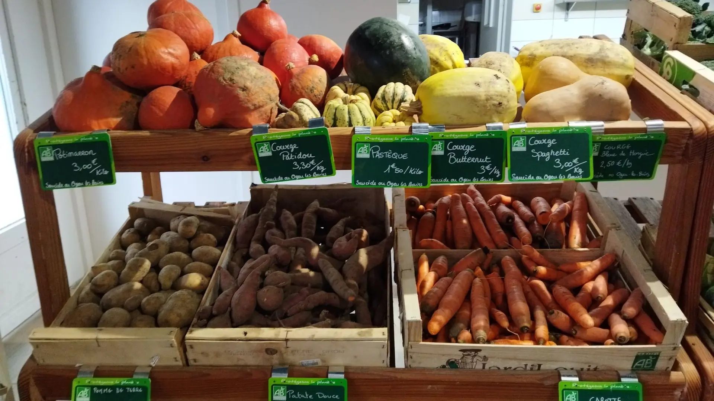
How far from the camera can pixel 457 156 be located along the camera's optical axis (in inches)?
37.6

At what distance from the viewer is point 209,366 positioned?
42.7 inches

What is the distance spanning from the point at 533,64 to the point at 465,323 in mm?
654

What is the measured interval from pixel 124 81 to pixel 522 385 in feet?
3.35

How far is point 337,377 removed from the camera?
104cm

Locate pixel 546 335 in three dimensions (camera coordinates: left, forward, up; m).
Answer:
(-0.42, 1.12, -0.30)

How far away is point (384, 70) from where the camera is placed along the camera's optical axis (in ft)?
3.89

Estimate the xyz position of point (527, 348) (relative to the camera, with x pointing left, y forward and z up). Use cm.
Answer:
(-34, 102, -29)

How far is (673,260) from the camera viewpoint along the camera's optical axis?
1.07 meters

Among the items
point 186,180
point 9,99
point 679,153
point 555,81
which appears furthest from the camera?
point 186,180

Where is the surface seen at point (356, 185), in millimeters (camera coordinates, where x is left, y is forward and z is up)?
(0, 980, 28)

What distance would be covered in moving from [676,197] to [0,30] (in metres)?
2.59

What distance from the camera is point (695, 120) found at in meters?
0.94

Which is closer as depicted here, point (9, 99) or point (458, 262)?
point (458, 262)

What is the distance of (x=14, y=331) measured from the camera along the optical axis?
8.33 feet

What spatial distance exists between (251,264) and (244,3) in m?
1.59

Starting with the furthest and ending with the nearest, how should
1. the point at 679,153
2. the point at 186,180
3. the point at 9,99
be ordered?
1. the point at 186,180
2. the point at 9,99
3. the point at 679,153

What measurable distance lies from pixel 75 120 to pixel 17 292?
1.98m

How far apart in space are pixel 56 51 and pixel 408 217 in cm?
198

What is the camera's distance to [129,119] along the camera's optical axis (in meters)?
1.04

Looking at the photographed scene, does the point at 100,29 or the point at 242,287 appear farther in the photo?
the point at 100,29

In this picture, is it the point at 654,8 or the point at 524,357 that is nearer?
the point at 524,357

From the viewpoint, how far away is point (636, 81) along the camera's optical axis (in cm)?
122
